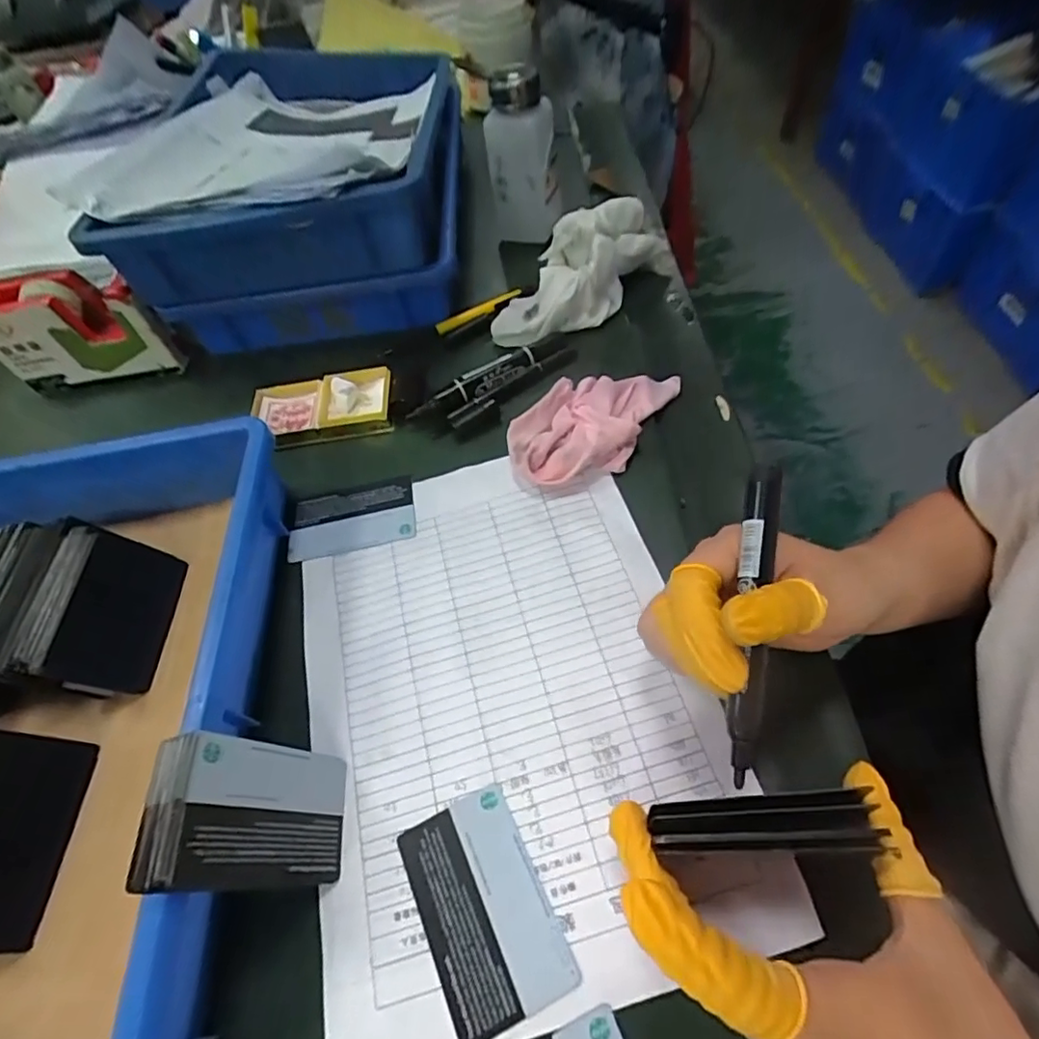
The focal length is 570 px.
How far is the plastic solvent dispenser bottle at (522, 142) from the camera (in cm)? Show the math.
Edges: (512, 64), (530, 244)
Physical span ~ 15.4 cm
Span in pixels = sqrt((530 - 512)**2 + (244 - 64)**2) = 181 px
Depth = focal length * physical span / span in pixels = 570 * 15.4 / 181 = 48.5 cm
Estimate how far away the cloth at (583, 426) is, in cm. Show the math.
Edges: (516, 480), (679, 378)
Physical span ~ 13.3 cm
Span in pixels = sqrt((679 - 516)**2 + (480 - 378)**2) = 192 px
Depth = focal length * physical span / span in pixels = 570 * 13.3 / 192 = 39.5 cm
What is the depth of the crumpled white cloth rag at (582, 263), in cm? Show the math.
Edges: (492, 340), (655, 228)
Physical span ~ 16.1 cm
Span in pixels = sqrt((655 - 492)**2 + (340 - 228)**2) = 198 px
Depth = focal length * physical span / span in pixels = 570 * 16.1 / 198 = 46.3 cm
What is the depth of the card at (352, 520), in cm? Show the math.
Edges: (289, 533), (414, 508)
Physical span ~ 8.5 cm
Span in pixels = sqrt((414 - 289)**2 + (533 - 508)**2) = 127 px
Depth = focal length * physical span / span in pixels = 570 * 8.5 / 127 = 38.1 cm
